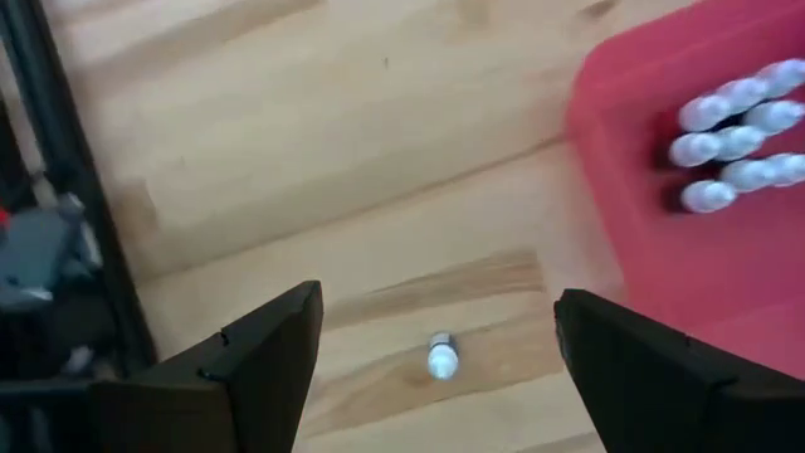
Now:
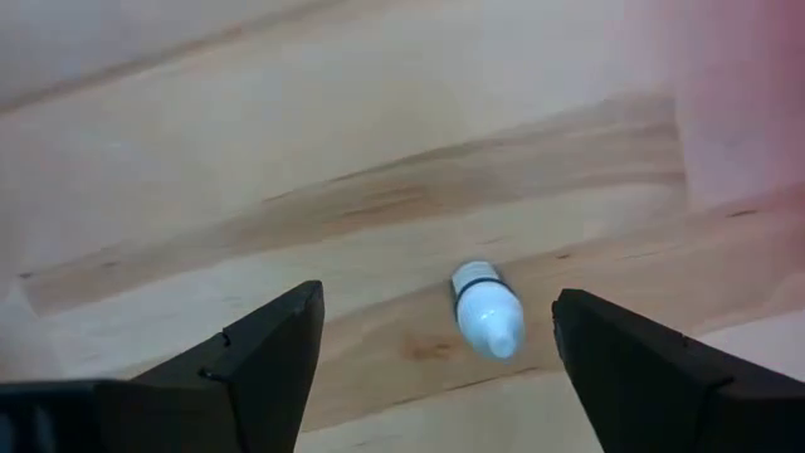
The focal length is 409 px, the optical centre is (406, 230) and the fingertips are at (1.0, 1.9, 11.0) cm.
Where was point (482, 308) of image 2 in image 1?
[439, 359]
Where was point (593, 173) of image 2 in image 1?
[498, 287]
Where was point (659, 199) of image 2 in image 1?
[533, 298]
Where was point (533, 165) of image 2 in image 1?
[469, 283]
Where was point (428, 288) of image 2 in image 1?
[418, 347]
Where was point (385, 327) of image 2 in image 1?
[396, 368]
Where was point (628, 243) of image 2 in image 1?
[519, 322]
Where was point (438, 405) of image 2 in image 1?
[424, 412]
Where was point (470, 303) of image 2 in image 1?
[433, 355]
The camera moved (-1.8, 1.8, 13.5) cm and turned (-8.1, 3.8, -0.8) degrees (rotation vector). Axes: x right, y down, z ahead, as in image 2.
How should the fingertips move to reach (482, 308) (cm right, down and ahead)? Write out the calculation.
In image 1: (439, 359)
Lens distortion: small
With the camera's turn undone = (439, 359) rotated by (8.1, -3.8, 0.8) degrees = (410, 298)
Shift in x = 410 - 482 = -72 px
Pixels from centre = 410 - 406 = 4 px
Depth = (focal length * move right - pixels from centre * move ahead) / shift = (409 * (-1.8) - 4 * 13.5) / (-72) = (-736.2 - 54) / (-72) = -790.2 / (-72) = 11.0 cm
Right of the camera = (x - centre x) * depth / focal length = (482 - 406) * 11.0 / 409 = 2.0 cm
Down from the camera = (y - centre y) * depth / focal length = (308 - 230) * 11.0 / 409 = 2.1 cm
From the fingertips = (right, down, depth) - fingertips = (2.0, 2.1, 11.0) - (1.0, 1.9, 11.0) = (1.0, 0.2, 0.0) cm
Is that point where the fingertips would close? yes
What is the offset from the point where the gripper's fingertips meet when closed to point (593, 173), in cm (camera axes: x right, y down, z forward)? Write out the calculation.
In image 1: (498, 287)
Lens distortion: small
With the camera's turn undone = (498, 287) rotated by (8.1, -3.8, 0.8) degrees = (469, 230)
Shift in x = 469 - 593 = -124 px
Pixels from centre = 469 - 406 = 63 px
Depth = (focal length * move right - pixels from centre * move ahead) / shift = (409 * (-1.8) - 63 * 13.5) / (-124) = (-736.2 - 850.5) / (-124) = -1586.7 / (-124) = 12.8 cm
Right of the camera = (x - centre x) * depth / focal length = (593 - 406) * 12.8 / 409 = 5.9 cm
Down from the camera = (y - centre y) * depth / focal length = (173 - 230) * 12.8 / 409 = -1.8 cm
From the fingertips = (right, down, depth) - fingertips = (5.9, -1.8, 12.8) - (1.0, 1.9, 11.0) = (4.9, -3.7, 1.8) cm
Is that point where the fingertips would close? no
